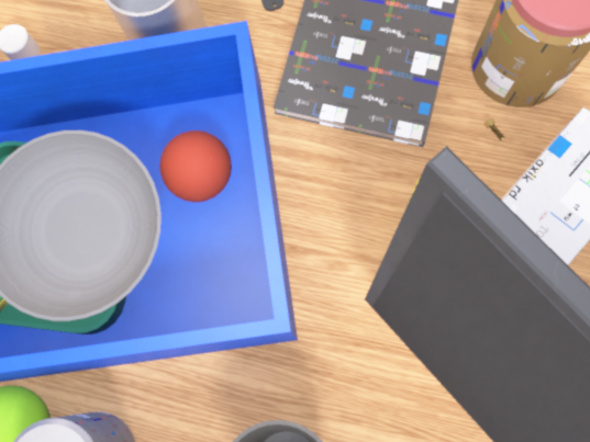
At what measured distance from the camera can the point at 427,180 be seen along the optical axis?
210 millimetres

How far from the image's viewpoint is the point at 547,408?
0.29 m

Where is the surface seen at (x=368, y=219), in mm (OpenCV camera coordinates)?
(69, -1, 642)

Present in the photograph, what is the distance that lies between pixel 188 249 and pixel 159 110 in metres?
0.15

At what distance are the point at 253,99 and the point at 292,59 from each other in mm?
138

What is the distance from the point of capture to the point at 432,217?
0.761 ft

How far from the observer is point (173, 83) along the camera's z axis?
63.1 cm

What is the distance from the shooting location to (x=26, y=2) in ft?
2.34

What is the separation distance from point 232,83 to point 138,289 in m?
0.22

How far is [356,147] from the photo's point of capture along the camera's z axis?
658 mm

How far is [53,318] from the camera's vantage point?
0.54 m

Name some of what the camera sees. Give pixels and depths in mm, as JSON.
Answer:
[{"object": "cylinder", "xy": [17, 43], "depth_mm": 665}, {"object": "box", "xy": [577, 183], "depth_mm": 556}]

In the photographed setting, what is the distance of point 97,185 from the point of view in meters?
0.59

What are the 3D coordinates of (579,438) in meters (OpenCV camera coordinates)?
(0.117, 0.089, 0.285)
